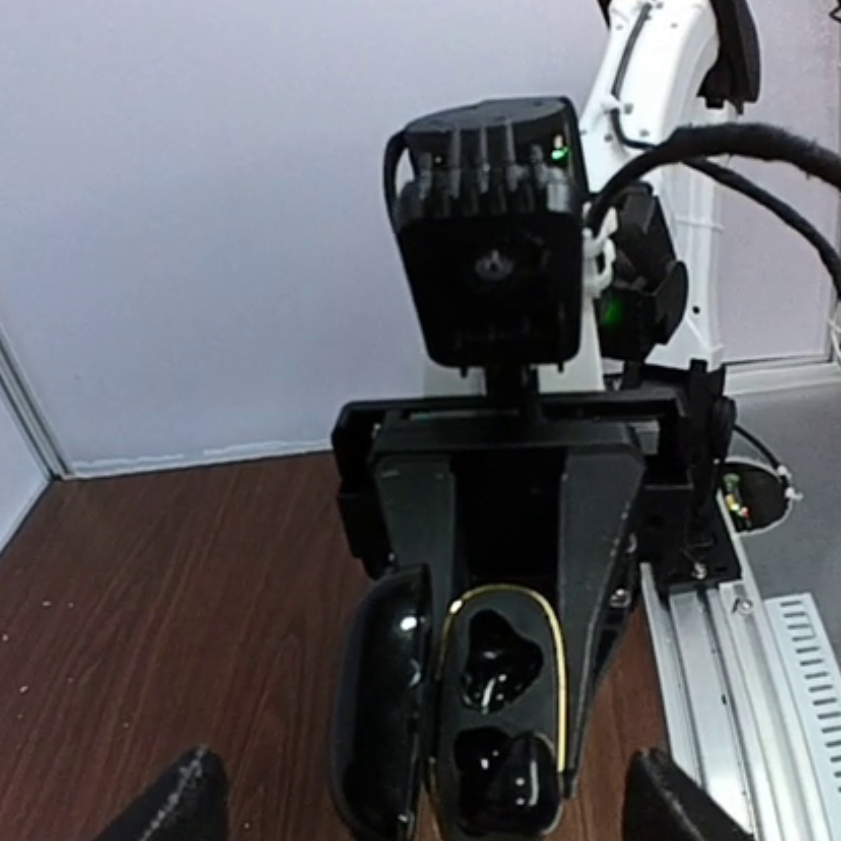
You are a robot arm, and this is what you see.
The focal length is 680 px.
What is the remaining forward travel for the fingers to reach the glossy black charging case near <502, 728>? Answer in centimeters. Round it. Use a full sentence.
Counting only the direction the gripper points, the glossy black charging case near <502, 728> is ahead of the jaw tips by 2cm.
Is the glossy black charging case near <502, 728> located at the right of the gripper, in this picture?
yes
